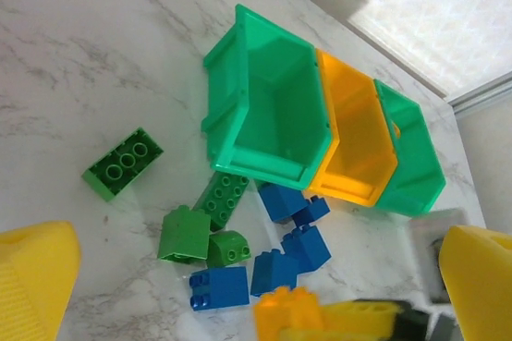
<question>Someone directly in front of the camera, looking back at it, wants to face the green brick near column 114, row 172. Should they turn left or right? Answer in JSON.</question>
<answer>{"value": "right"}</answer>
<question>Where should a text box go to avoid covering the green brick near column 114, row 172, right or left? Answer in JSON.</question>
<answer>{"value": "right"}</answer>
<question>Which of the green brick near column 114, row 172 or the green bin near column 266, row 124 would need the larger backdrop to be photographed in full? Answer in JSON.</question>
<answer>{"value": "the green bin"}</answer>
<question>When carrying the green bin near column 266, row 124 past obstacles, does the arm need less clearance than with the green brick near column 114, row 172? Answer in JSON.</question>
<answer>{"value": "no"}</answer>
